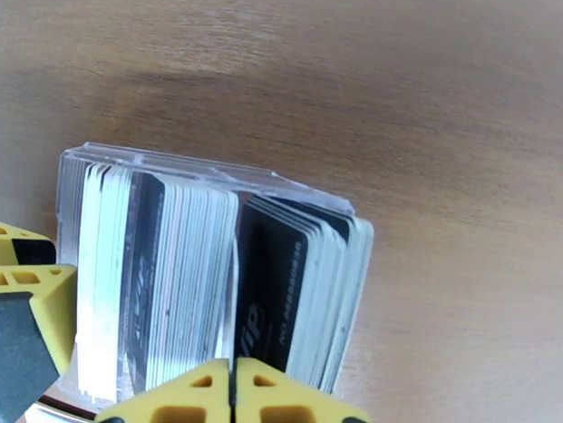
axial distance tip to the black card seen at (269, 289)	16 mm
